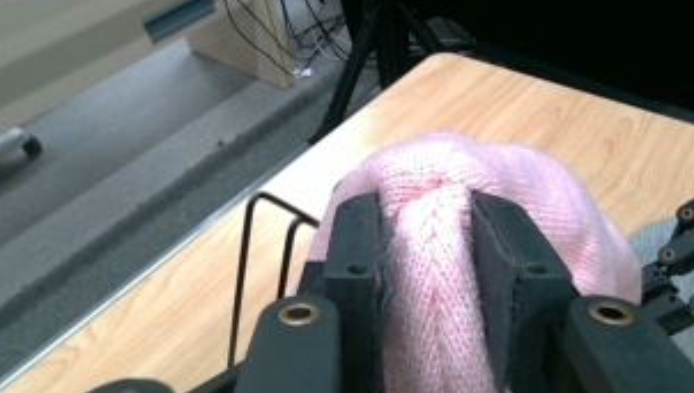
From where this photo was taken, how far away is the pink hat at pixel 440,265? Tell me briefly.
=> That's 0.09 metres.
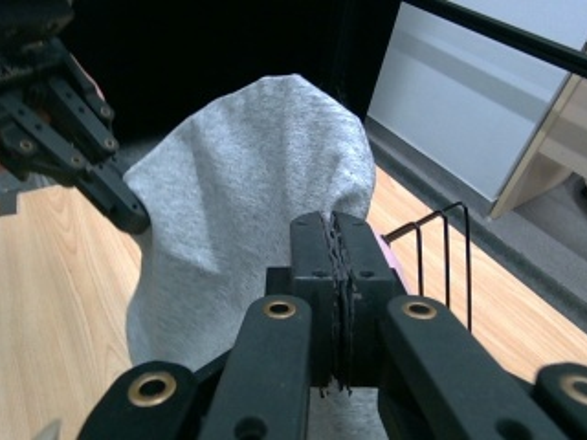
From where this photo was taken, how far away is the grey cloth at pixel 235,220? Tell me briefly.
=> That's 0.16 metres.
